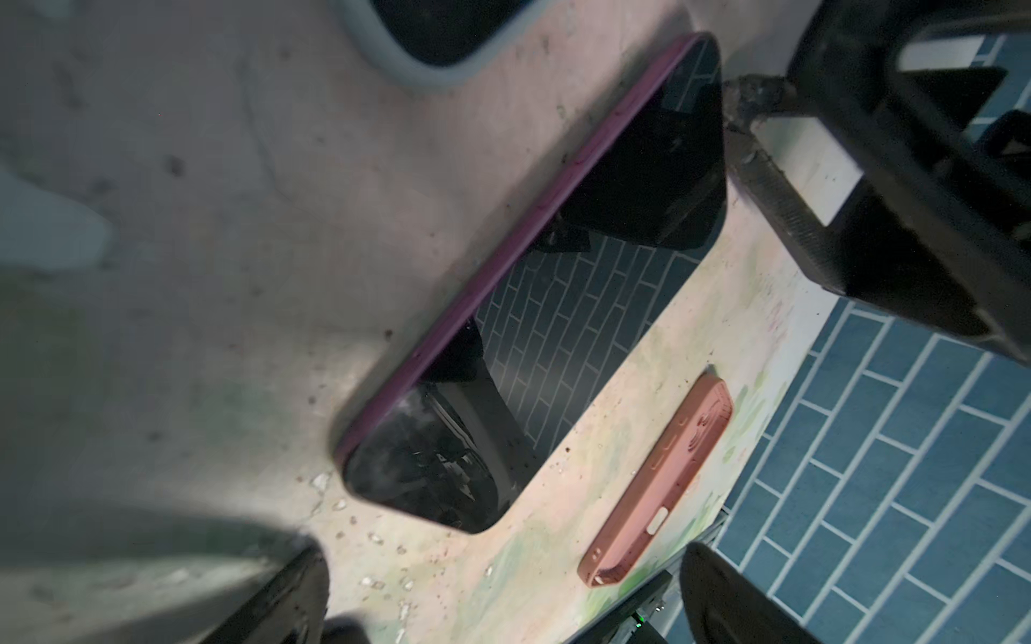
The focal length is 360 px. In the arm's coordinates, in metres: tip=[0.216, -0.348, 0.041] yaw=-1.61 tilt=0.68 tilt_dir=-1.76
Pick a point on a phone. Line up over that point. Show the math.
Phone: pixel (452, 437)
Where the gripper would land: (448, 495)
Error right in the picture ≈ 0.004 m
Error up in the picture ≈ 0.019 m
Picture right, in the arm's axes = (cos(yaw), sin(yaw)) = (cos(-1.61), sin(-1.61)) = (-0.039, -0.999)
Picture up, in the arm's axes = (-sin(yaw), cos(yaw)) = (0.999, -0.039)
Move = error right × picture right + error up × picture up = 0.004 × (-0.039, -0.999) + 0.019 × (0.999, -0.039) = (0.019, -0.005) m
Goal = tip + move = (0.216, -0.348) + (0.019, -0.005) = (0.235, -0.353) m
Distance to move = √(0.019² + (-0.005)²) = 0.01965 m
Lined up before moving (within 0.02 m)? 0.01965 < 0.02, so yes
